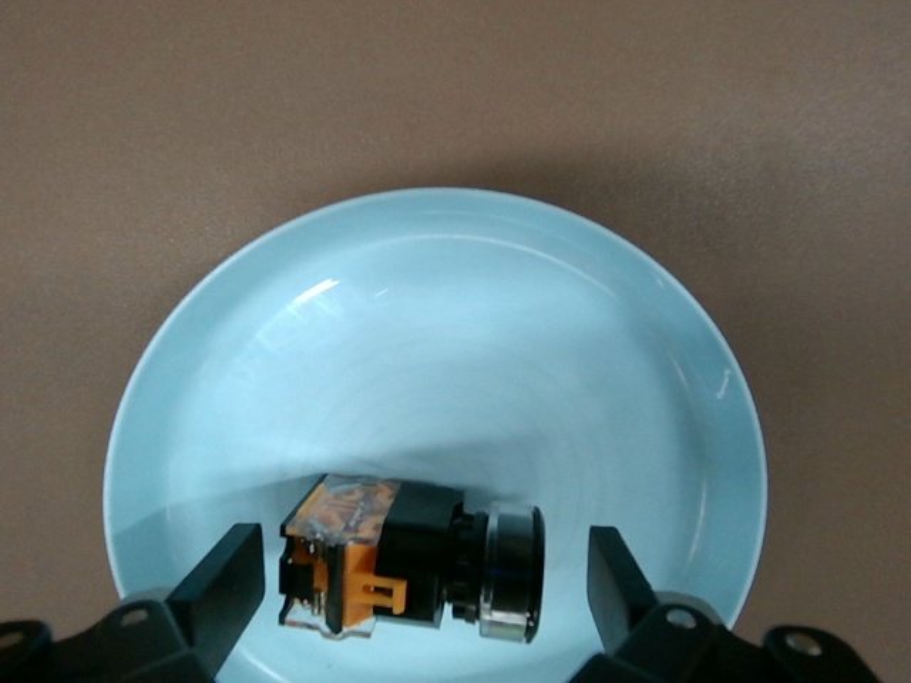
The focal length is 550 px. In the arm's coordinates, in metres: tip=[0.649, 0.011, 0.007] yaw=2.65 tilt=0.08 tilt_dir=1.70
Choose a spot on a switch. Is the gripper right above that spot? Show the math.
Switch: pixel (413, 558)
Going straight down, the gripper lands at: (425, 556)
Gap right in the picture ≈ -0.002 m
Gap up in the picture ≈ 0.014 m
Picture right, in the arm's axes = (cos(yaw), sin(yaw)) = (cos(2.65), sin(2.65)) = (-0.882, 0.472)
Picture up, in the arm's axes = (-sin(yaw), cos(yaw)) = (-0.472, -0.882)
Move = gap right × picture right + gap up × picture up = -0.002 × (-0.882, 0.472) + 0.014 × (-0.472, -0.882) = (-0.005, -0.013) m
New position = tip + move = (0.649, 0.011) + (-0.005, -0.013) = (0.644, -0.002) m
Distance to move = √((-0.005)² + (-0.013)²) = 0.014 m
Lined up (within 0.02 m)? 0.014 < 0.02, so yes
